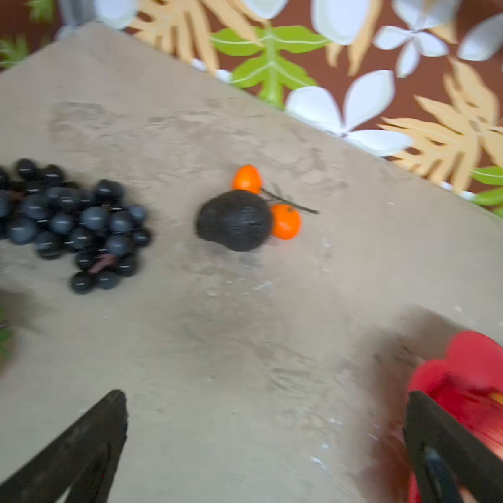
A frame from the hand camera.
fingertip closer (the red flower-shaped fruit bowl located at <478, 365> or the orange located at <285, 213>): The orange.
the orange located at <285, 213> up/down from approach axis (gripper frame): Down: 2.2 cm.
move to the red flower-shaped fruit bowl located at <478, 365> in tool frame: Right: 22.1 cm; down: 14.2 cm; forward: 14.4 cm.
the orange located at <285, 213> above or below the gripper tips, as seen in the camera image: Above.
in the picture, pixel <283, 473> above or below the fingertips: Below.
